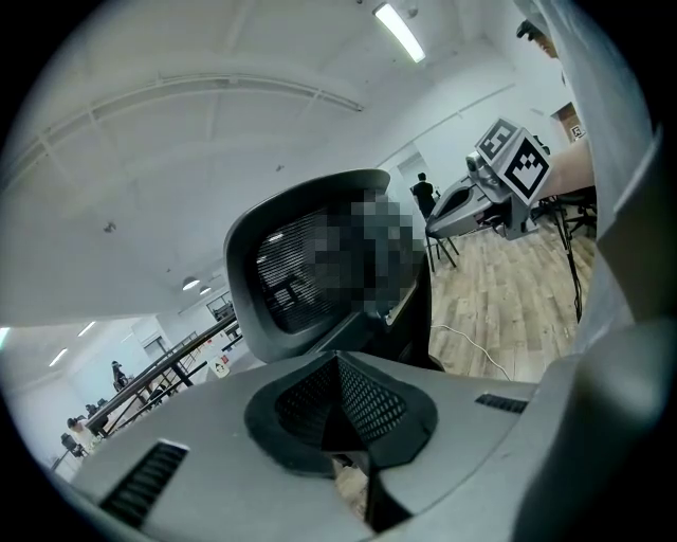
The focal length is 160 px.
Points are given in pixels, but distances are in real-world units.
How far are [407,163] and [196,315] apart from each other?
9.362 metres

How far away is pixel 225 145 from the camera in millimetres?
1923

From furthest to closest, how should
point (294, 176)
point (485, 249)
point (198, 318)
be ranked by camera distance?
point (198, 318)
point (294, 176)
point (485, 249)

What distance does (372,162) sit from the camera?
119.91 inches

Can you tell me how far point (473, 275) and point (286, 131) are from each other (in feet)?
12.694

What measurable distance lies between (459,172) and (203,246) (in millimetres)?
6827

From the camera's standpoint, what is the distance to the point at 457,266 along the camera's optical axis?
1907mm

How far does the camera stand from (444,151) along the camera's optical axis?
213.3cm

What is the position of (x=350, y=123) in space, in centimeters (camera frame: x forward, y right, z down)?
(275.5, 27.9, -325.1)

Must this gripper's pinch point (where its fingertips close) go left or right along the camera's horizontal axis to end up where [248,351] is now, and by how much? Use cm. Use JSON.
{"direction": "left", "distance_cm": 63.8}

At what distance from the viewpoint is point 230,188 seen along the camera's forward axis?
300.0 centimetres

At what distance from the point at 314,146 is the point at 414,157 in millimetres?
2713

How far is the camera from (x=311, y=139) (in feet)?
9.779

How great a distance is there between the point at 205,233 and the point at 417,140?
5665 millimetres

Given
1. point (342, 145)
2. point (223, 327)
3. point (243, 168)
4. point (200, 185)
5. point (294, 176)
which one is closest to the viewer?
point (223, 327)

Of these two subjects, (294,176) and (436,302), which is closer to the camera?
(436,302)

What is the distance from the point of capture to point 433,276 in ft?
6.692

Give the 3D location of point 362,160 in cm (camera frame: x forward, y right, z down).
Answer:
(315.1, 54.9, -249.4)

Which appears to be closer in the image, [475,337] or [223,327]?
[475,337]

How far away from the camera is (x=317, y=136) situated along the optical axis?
9.763ft

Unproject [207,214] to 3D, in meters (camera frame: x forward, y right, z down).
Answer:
(3.199, -3.247, -1.408)

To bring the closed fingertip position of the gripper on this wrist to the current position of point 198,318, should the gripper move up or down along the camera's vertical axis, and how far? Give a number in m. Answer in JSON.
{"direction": "down", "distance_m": 1.899}

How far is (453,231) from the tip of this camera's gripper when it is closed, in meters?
0.194

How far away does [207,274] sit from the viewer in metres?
4.909

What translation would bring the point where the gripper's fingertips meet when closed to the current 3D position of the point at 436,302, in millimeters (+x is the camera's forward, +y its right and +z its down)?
(1439, 1058, 290)

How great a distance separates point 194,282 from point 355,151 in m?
5.915
